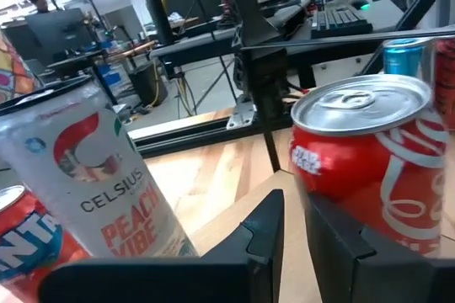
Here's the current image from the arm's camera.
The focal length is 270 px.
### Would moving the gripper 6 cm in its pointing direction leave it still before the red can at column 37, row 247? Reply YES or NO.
YES.

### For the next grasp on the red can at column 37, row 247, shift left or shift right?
left

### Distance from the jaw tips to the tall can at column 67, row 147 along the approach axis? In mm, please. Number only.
28

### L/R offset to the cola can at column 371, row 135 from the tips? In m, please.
right 0.025

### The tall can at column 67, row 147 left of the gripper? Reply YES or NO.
YES.

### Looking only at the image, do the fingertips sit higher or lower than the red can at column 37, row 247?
Higher.

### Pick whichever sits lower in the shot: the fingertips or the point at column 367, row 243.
The point at column 367, row 243.

